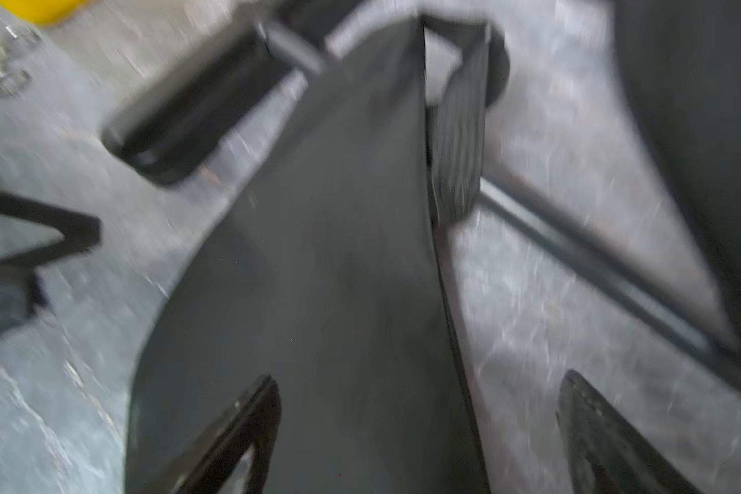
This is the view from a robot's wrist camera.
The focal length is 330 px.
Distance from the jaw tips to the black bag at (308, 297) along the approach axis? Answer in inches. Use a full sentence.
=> The forward distance from the fingertips along the approach axis to the black bag at (308, 297) is 2.7 inches.
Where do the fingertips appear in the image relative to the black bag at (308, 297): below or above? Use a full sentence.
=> In the image, the fingertips are below the black bag at (308, 297).
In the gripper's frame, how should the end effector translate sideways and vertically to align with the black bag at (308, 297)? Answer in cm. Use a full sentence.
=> The sideways and vertical offset from the gripper's axis to the black bag at (308, 297) is 5.3 centimetres to the left and 2.5 centimetres down.
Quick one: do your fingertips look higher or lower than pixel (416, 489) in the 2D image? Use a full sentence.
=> The fingertips are higher in the 2D image.
